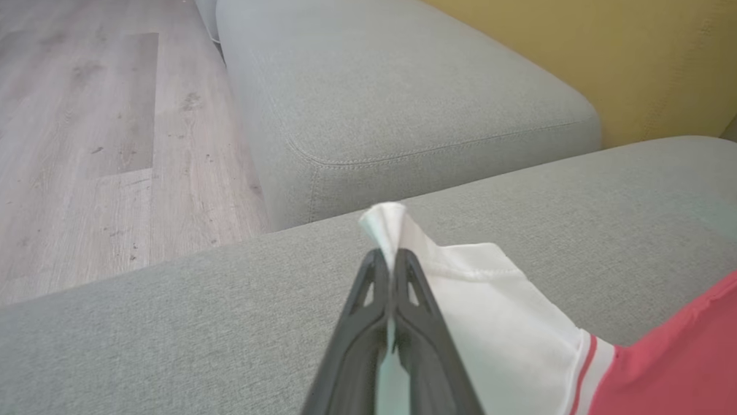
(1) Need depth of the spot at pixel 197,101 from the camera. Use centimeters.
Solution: 129.7 centimeters
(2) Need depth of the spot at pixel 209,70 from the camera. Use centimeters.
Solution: 149.6 centimeters
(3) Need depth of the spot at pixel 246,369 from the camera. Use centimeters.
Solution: 20.7 centimeters
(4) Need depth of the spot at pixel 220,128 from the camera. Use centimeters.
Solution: 115.8 centimeters
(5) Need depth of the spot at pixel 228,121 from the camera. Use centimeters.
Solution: 119.5 centimeters
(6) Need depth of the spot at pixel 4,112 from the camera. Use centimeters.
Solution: 121.3 centimeters
